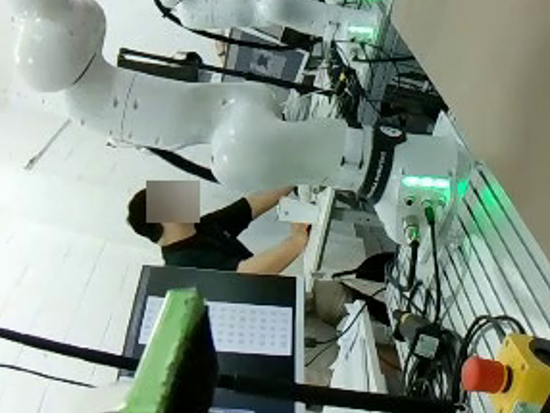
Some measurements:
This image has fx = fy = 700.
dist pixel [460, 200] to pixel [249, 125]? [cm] 34.3
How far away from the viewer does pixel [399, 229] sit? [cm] 113.2
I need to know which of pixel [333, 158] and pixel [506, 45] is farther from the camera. pixel [333, 158]
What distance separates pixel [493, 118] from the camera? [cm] 62.3
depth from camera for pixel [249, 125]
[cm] 104.7
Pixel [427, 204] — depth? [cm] 108.5
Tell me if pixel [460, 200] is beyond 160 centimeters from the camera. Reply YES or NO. NO
